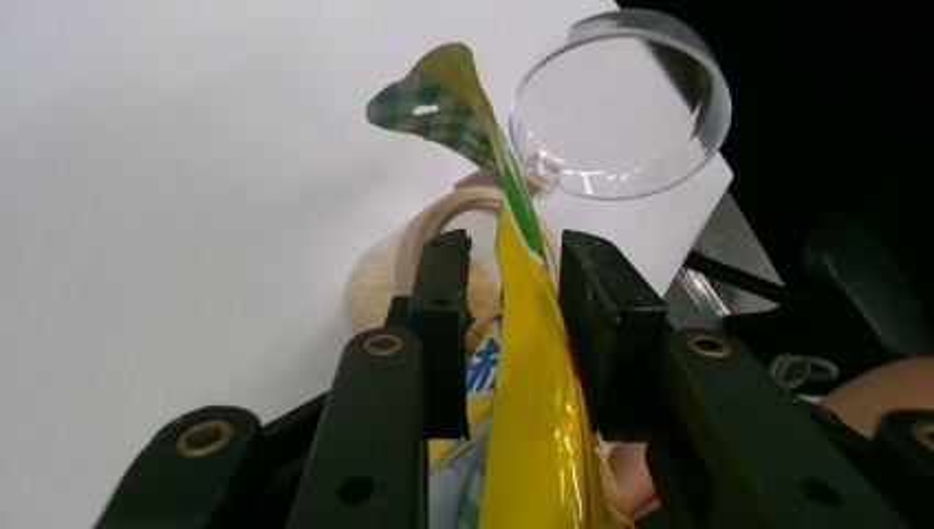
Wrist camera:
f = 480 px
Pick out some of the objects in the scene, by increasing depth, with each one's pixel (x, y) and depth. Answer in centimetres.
clear round lid: [593, 157], 20.6 cm
black office chair: [858, 311], 35.9 cm

